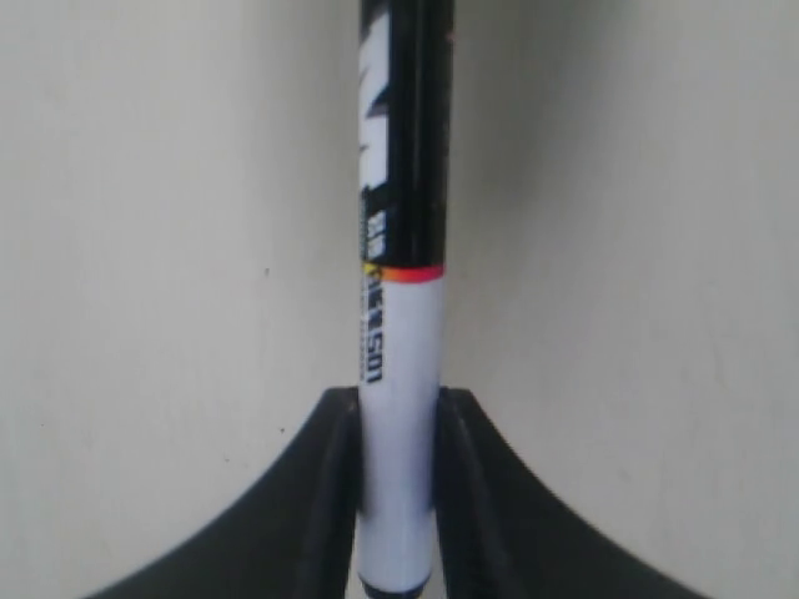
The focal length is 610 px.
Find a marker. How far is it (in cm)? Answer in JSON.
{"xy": [406, 34], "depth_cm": 8.8}
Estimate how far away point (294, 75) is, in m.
0.141
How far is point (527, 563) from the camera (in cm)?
6.5
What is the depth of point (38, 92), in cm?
17.8
